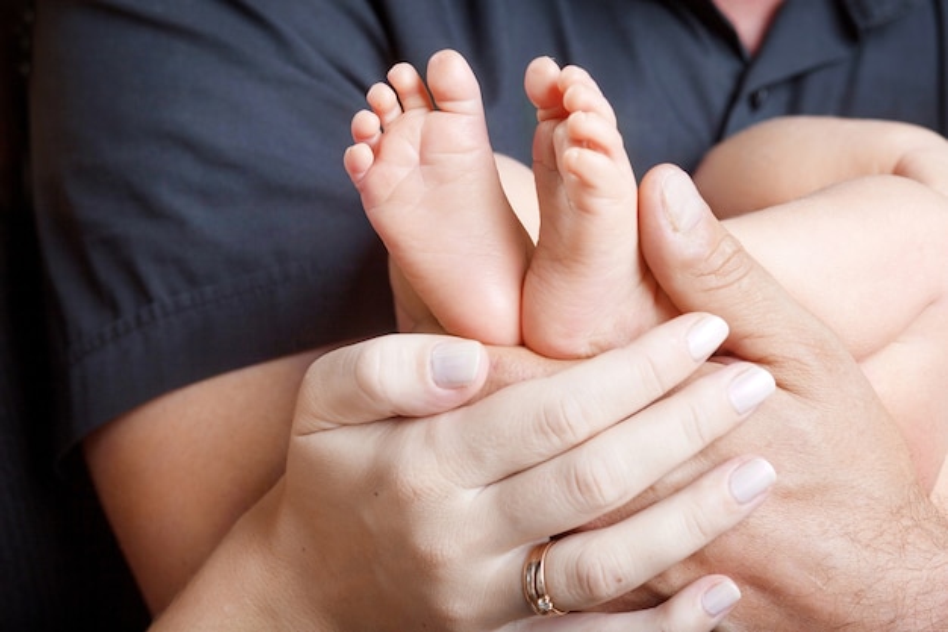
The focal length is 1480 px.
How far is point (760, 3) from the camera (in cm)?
56.7
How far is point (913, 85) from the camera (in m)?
0.568
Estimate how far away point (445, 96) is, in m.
0.384
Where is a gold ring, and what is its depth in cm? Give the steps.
Location: (538, 581)
Opposite edges: (535, 546), (542, 616)
Span in pixels = sqrt((542 - 535)^2 + (616 - 546)^2) = 70 px
Real span ≈ 1.8 cm
Distance from the camera = focal length * real span / span in pixels = 1480 * 1.8 / 70 = 38.1 cm
